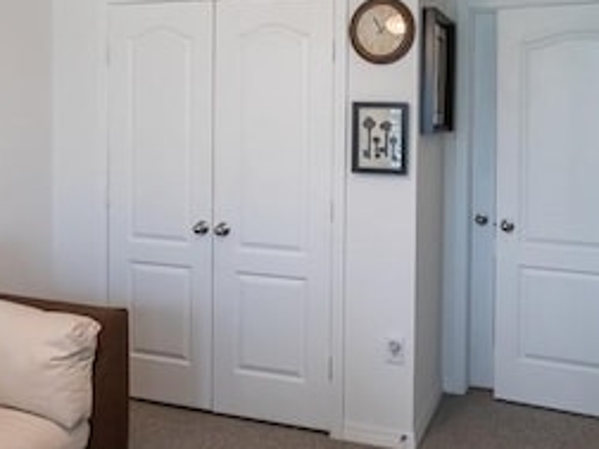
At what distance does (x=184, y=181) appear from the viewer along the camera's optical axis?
3.57 m

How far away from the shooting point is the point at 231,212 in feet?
11.5

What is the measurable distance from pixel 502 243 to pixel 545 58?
972 mm

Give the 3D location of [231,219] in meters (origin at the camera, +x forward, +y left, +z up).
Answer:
(3.50, 0.32, 0.04)

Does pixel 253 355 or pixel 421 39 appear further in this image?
pixel 253 355

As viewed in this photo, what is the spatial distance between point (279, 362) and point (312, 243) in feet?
2.00

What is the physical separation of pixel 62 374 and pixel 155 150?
1.35 m

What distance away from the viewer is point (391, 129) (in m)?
3.10

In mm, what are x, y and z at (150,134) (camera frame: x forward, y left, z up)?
(3591, 746, 467)

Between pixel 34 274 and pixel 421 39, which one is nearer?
pixel 421 39

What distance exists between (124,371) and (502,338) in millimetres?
1974

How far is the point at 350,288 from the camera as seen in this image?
3.32 m

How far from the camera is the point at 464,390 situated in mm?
3947

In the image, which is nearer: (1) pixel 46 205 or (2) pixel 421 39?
(2) pixel 421 39

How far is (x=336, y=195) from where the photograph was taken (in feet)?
10.7

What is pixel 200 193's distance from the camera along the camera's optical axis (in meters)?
3.54

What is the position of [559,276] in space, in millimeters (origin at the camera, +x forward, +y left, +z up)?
(3628, -1309, -246)

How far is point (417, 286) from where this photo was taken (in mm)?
3252

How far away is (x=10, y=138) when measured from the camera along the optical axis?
3519 mm

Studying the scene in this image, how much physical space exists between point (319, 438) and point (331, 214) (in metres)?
1.02

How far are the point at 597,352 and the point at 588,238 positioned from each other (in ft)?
1.83
